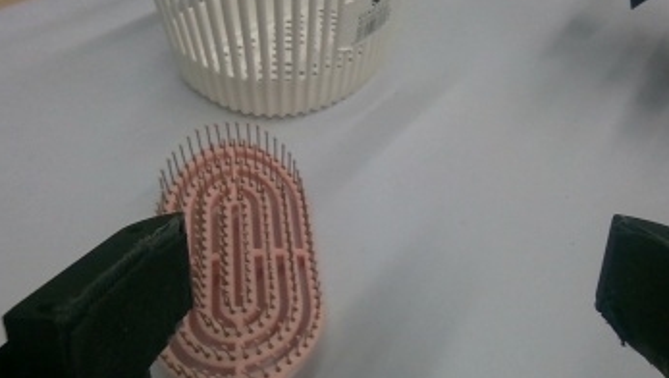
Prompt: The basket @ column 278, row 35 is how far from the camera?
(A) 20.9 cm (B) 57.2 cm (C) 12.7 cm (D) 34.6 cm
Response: (A) 20.9 cm

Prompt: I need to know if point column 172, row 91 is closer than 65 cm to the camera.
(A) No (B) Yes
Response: (B) Yes

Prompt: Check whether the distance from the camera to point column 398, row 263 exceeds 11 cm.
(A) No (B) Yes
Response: (B) Yes

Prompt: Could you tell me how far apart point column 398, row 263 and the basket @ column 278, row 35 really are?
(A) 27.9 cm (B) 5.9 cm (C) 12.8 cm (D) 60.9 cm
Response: (C) 12.8 cm

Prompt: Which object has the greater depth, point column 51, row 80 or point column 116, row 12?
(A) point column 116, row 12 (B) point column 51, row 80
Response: (A) point column 116, row 12

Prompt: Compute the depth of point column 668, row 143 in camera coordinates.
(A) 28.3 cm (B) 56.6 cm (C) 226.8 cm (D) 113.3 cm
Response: (A) 28.3 cm

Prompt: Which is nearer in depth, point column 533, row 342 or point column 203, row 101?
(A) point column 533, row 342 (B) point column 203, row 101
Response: (A) point column 533, row 342

